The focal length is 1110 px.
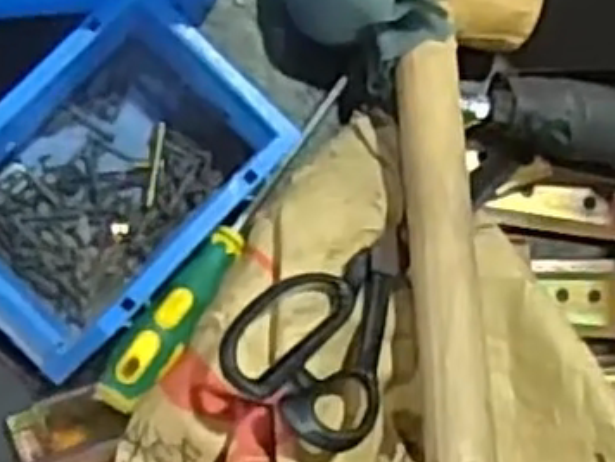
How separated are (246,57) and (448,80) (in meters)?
0.130

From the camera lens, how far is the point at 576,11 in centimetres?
94.7

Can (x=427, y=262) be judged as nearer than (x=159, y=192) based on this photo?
Yes

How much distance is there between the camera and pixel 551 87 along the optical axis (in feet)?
2.061

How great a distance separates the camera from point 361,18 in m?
0.585

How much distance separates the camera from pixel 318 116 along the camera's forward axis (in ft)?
2.117

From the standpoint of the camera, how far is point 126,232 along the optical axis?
61.9 cm

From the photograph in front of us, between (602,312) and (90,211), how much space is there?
30.7cm

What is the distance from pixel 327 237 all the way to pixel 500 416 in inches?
5.03

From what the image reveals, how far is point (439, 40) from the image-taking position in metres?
0.588

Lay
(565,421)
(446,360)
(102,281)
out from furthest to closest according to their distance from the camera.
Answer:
(102,281), (565,421), (446,360)

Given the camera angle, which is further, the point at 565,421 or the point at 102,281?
the point at 102,281

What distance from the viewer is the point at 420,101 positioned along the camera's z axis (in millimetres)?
569

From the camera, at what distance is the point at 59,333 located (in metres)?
0.583

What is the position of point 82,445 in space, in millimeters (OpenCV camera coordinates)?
(-126, 120, 621)

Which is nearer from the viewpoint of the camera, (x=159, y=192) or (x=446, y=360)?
(x=446, y=360)

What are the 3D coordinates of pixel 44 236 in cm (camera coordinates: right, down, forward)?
(-14.7, 0.3, 61.8)

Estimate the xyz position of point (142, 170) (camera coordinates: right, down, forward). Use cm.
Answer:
(-9.4, -3.4, 62.9)

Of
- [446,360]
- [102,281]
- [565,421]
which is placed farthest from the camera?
[102,281]

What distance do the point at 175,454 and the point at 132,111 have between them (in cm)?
19.6

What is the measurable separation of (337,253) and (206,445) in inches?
4.59

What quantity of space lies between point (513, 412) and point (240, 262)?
6.29 inches

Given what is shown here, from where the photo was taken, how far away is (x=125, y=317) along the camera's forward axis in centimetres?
55.8
